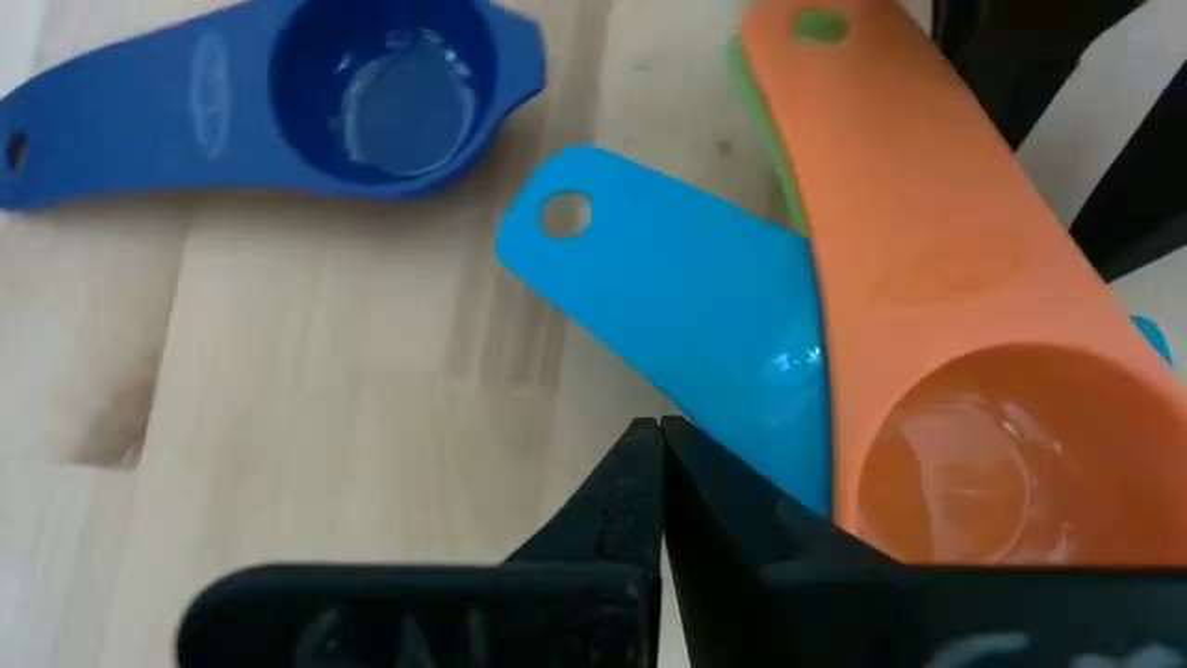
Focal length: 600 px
Which side edge, left or right, could the orange cup at pixel <1011, 407> reach only after the longer sideways trip?
Answer:
left
Asked which side of the light blue cup at pixel <681, 277> the orange cup at pixel <1011, 407> is on, which answer would be a lie, right or left?
Answer:
left
